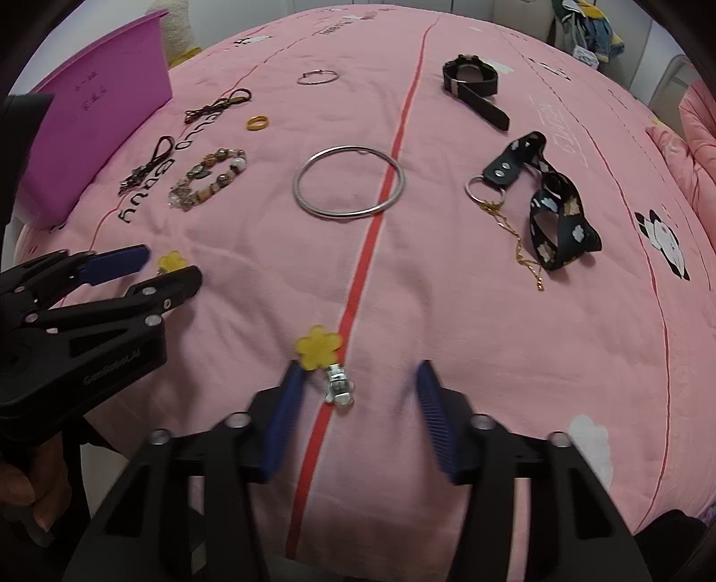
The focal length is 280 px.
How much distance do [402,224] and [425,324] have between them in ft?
0.195

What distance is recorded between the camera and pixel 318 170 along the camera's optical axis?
0.170m

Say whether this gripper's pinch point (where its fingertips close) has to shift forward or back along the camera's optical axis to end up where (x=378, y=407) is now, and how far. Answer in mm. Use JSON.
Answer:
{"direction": "back", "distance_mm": 18}

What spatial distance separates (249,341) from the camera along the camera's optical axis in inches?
4.87

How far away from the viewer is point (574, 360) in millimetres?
114

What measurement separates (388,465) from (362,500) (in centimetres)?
1.9

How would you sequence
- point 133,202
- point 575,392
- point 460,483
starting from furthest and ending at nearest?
point 133,202
point 575,392
point 460,483

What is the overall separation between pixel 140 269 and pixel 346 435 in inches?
6.60

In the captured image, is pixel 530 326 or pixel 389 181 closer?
pixel 530 326

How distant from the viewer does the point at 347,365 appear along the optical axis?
0.118m

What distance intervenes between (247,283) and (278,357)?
45 millimetres

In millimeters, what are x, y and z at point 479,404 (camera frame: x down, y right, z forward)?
(44, 53, 109)

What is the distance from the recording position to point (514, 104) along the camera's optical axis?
0.747 ft

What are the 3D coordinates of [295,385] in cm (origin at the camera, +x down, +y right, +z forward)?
(3.1, -2.5, 10.3)

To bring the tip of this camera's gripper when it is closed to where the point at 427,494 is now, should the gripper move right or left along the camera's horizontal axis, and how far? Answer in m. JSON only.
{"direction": "right", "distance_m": 0.028}

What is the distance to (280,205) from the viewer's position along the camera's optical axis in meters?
0.159

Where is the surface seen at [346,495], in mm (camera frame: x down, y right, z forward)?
(80, -5, 96)

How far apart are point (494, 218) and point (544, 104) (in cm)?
30.1

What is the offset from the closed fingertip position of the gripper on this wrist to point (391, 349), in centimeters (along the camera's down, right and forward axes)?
(-1.7, 1.3, -0.8)

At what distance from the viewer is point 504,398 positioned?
0.109 meters

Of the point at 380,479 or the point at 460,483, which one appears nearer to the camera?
the point at 460,483

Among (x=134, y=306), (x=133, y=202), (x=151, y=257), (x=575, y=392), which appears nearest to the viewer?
(x=134, y=306)

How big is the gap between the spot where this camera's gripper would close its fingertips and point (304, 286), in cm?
5.4

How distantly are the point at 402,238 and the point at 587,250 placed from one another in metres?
0.112

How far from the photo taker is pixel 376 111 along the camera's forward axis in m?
0.204

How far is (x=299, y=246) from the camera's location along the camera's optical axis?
145 millimetres

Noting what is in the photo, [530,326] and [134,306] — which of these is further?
[530,326]
